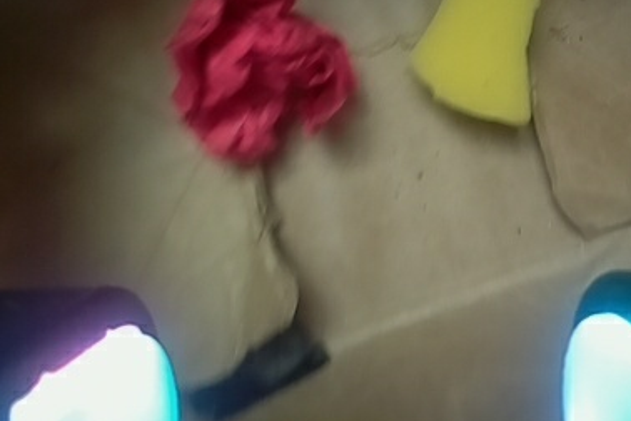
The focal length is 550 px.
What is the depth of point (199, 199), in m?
0.20
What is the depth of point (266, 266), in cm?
18.3
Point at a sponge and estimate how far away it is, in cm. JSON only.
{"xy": [468, 57], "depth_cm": 17.7}
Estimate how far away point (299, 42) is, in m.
0.16
